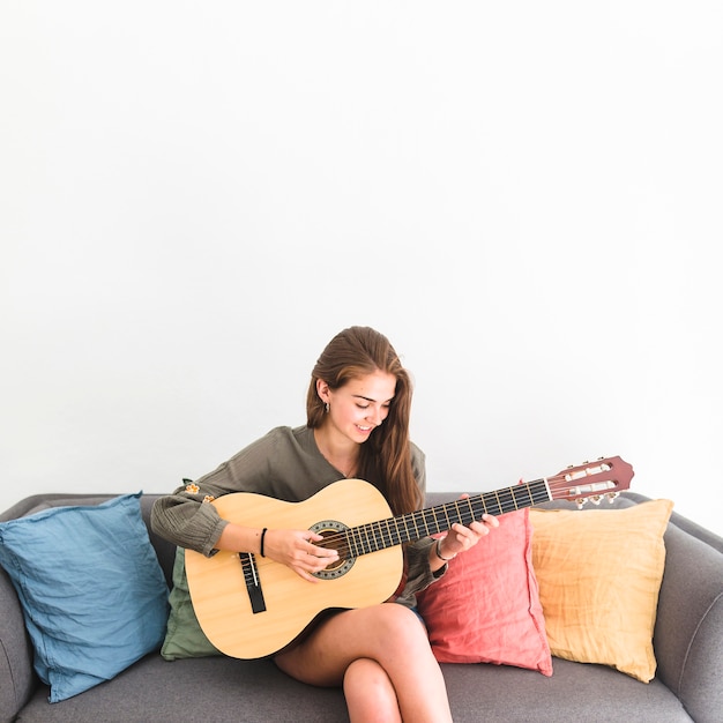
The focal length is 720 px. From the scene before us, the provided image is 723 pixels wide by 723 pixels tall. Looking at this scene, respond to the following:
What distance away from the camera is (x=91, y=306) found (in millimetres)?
2334

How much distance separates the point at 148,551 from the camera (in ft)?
6.61

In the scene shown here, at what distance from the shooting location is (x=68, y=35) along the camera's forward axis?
7.42ft

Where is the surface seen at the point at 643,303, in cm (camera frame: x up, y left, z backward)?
(19, -94, -241)

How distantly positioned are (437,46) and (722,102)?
0.96 meters

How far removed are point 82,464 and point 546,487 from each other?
1557 mm

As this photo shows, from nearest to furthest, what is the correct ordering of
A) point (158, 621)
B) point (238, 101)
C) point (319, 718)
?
point (319, 718)
point (158, 621)
point (238, 101)

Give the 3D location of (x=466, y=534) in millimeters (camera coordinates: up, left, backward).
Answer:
(-400, -242, -1672)

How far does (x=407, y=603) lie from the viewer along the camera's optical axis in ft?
6.20

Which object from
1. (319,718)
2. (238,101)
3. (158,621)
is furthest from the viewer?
(238,101)

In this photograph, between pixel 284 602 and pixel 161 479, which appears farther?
pixel 161 479

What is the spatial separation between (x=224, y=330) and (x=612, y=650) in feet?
4.82

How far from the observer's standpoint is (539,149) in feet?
7.74

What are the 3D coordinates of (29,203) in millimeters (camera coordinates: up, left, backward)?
(504, 1061, -2305)

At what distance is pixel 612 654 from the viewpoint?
1811mm

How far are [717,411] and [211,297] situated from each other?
5.72ft

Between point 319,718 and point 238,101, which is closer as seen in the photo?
point 319,718

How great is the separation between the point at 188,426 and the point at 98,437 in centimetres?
30

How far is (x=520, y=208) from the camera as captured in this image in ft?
7.78

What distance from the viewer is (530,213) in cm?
237

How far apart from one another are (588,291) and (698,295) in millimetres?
371

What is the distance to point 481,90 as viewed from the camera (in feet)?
7.67
